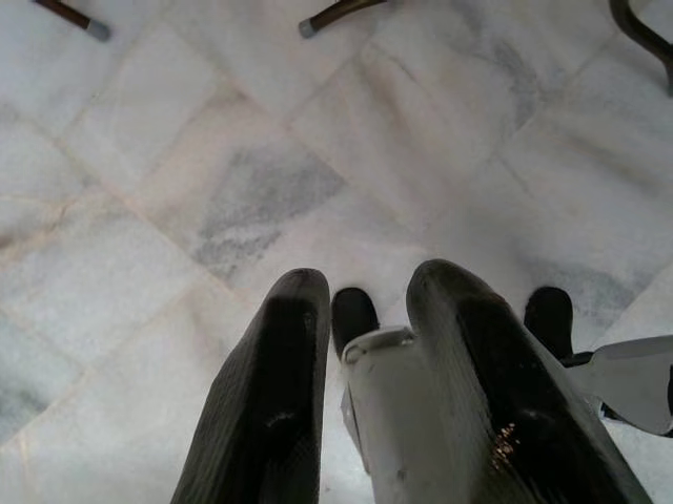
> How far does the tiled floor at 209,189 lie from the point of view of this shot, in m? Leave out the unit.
0.67
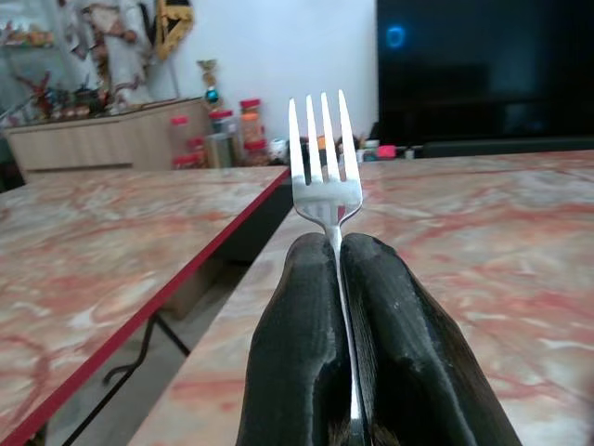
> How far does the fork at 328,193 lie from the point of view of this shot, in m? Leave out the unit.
0.12
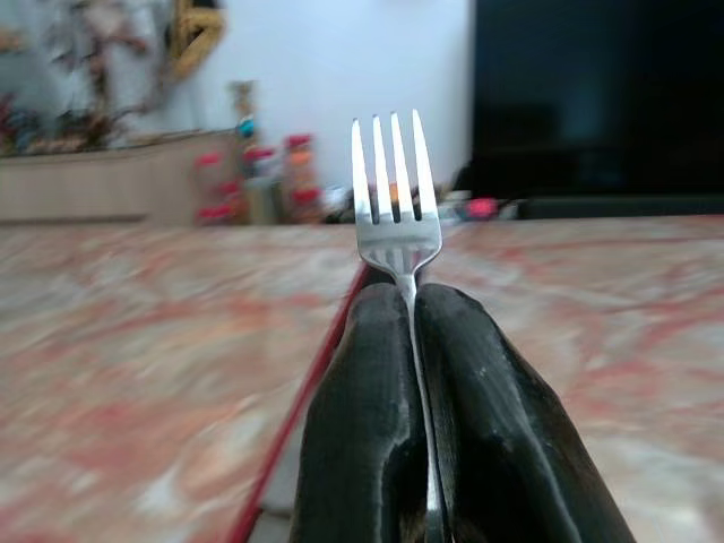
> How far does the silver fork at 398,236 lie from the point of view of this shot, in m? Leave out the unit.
0.13
